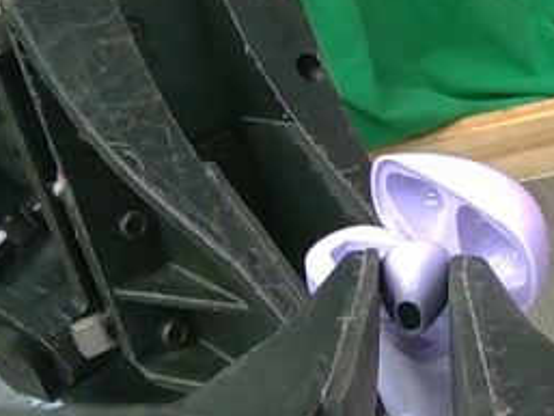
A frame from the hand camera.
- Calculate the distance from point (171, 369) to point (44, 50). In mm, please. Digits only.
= 81
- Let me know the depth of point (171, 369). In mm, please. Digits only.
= 216
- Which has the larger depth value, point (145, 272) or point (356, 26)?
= point (356, 26)
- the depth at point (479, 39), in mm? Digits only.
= 584
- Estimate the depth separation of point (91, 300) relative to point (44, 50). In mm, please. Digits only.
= 37
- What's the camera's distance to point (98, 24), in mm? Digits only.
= 195
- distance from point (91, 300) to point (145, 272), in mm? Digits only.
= 21
